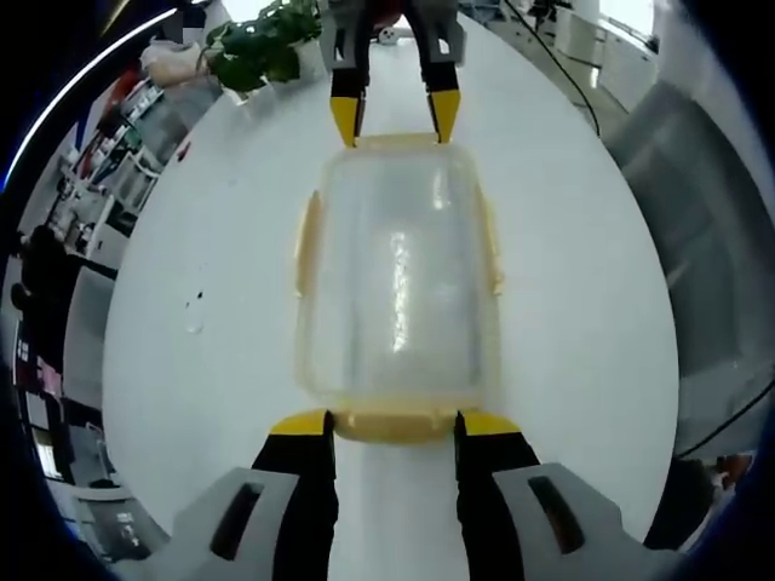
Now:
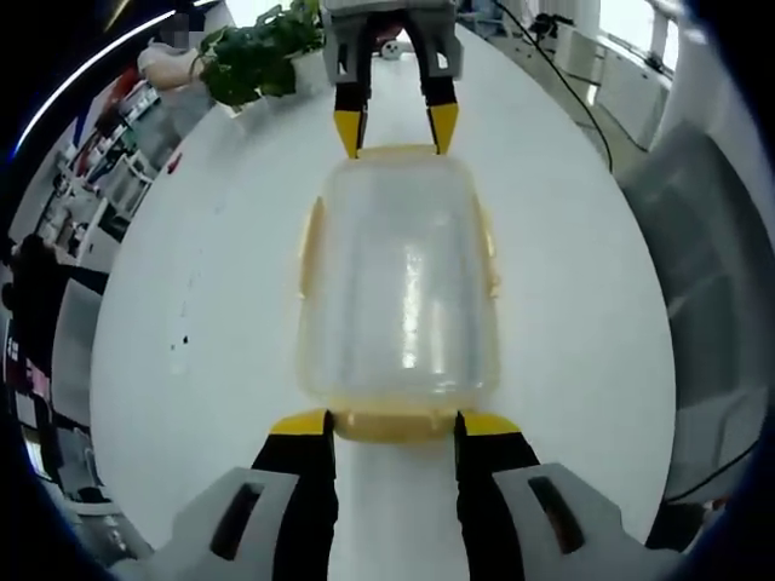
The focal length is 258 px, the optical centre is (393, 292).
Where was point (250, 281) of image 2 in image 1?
[259, 241]
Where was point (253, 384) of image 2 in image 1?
[259, 331]
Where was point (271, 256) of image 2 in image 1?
[280, 218]
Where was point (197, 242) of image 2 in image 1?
[209, 215]
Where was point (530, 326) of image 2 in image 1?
[517, 267]
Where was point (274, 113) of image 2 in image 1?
[279, 98]
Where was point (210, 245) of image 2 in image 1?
[221, 216]
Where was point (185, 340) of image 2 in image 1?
[196, 302]
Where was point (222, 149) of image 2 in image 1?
[230, 135]
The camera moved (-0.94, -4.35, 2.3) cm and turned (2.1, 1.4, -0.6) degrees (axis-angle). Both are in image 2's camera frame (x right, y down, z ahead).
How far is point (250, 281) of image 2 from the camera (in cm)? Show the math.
Match in image 1: (259, 241)
Lens distortion: too large to triangulate
Depth ≈ 27.0 cm
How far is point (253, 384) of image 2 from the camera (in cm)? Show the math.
Match in image 1: (259, 331)
Lens distortion: too large to triangulate
Depth ≈ 22.2 cm
